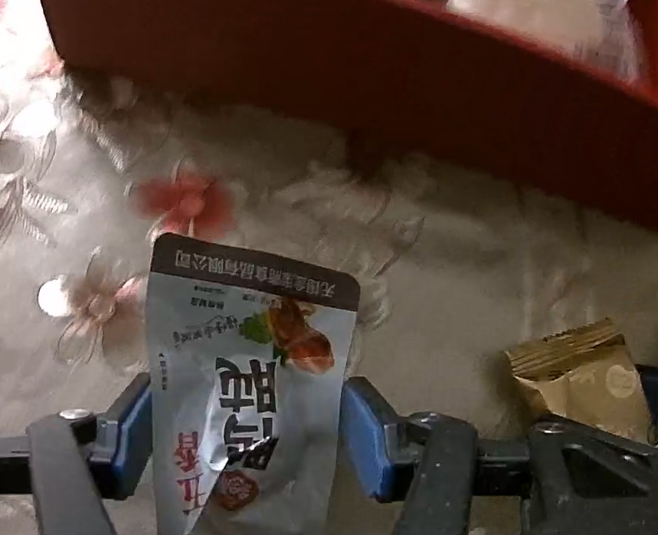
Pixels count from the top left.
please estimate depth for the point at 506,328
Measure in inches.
About 7.7 inches.

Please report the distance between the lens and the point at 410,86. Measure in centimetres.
About 18.0 centimetres.

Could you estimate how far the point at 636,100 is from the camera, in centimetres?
About 16.0 centimetres.

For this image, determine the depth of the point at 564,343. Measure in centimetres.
About 18.2 centimetres.

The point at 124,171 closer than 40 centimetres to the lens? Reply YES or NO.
YES.

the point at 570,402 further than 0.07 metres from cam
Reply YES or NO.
YES.

